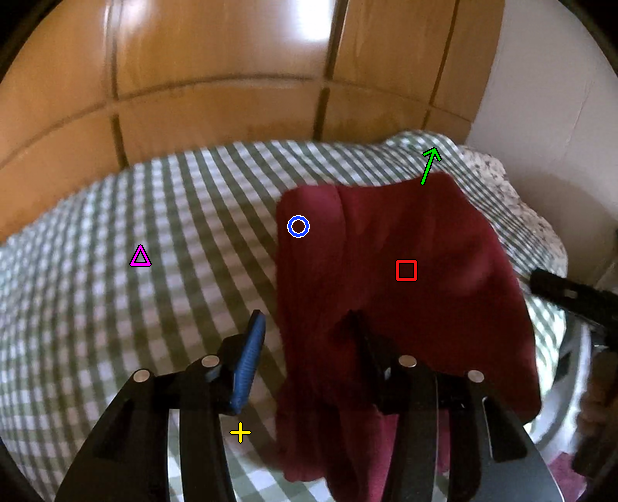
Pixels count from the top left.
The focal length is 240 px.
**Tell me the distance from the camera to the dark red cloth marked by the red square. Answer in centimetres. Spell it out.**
Fifteen centimetres.

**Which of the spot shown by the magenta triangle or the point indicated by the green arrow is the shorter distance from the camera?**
The spot shown by the magenta triangle.

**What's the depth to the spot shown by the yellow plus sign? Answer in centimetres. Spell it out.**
Twelve centimetres.

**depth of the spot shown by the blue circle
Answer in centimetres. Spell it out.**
Sixteen centimetres.

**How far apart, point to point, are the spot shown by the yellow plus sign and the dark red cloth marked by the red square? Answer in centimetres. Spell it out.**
Fifteen centimetres.

